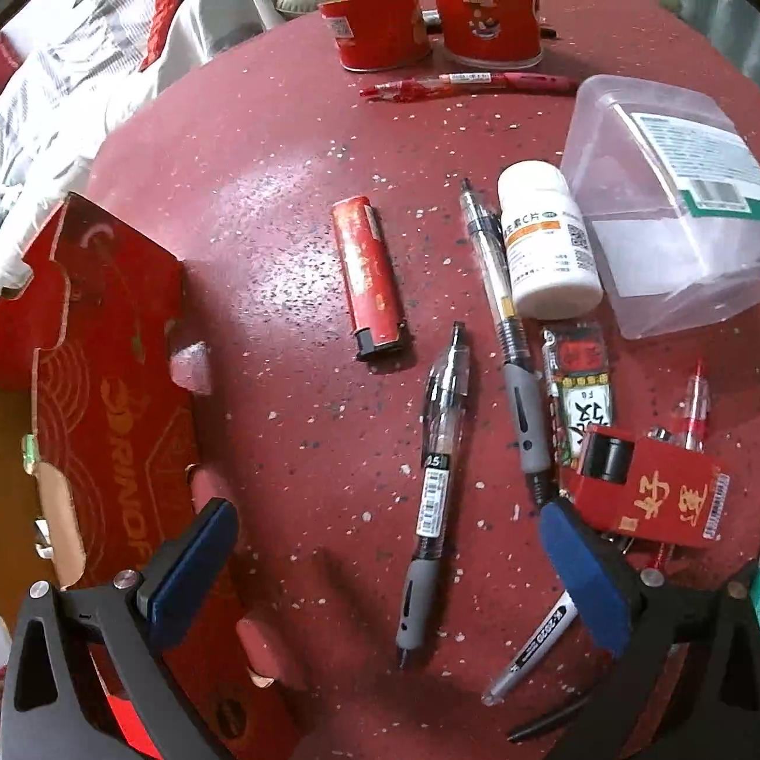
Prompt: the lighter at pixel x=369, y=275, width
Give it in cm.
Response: 2 cm

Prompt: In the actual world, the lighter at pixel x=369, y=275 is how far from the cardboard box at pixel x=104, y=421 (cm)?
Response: I get 12 cm.

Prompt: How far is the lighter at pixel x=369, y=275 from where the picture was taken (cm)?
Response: About 13 cm.

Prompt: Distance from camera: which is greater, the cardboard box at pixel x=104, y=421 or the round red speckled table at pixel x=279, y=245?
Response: The round red speckled table, it's more distant.

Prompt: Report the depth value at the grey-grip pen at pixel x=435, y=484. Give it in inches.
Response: Depth: 5 in.

